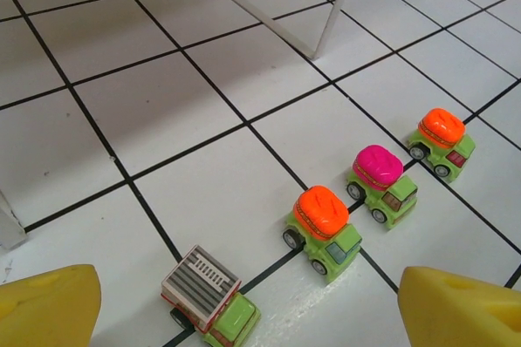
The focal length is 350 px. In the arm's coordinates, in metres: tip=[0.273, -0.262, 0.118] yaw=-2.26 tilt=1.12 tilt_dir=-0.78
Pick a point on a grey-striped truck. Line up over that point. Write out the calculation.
Grey-striped truck: pixel (209, 299)
Spot straight below the gripper: (216, 339)
Offset right in the picture: about -0.006 m
Offset up in the picture: about 0.015 m
Picture right, in the arm's axes = (cos(yaw), sin(yaw)) = (cos(-2.26), sin(-2.26)) = (-0.636, -0.772)
Picture up, in the arm's axes = (-sin(yaw), cos(yaw)) = (0.772, -0.636)
Move = offset right * picture right + offset up * picture up = -0.006 * (-0.636, -0.772) + 0.015 * (0.772, -0.636) = (0.015, -0.005) m
Target = tip + move = (0.273, -0.262) + (0.015, -0.005) = (0.288, -0.267) m
Distance to move = sqrt(0.015^2 + (-0.005)^2) = 0.016 m
Lined up to begin with (within 0.02 m)? 0.016 < 0.02, so yes
